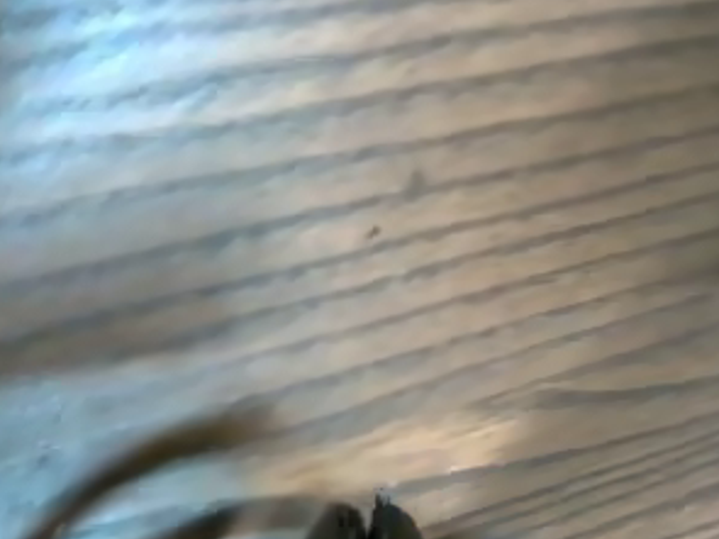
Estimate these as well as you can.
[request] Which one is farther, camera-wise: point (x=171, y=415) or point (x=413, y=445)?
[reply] Point (x=413, y=445)
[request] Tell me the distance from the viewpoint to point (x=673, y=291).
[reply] 16.0 centimeters
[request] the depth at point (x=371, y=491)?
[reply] 13.6 centimeters
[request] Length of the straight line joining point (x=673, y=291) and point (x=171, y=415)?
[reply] 10.3 centimeters
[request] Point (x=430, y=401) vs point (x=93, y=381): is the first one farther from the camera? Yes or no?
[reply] Yes
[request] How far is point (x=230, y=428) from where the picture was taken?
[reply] 11.9 centimeters
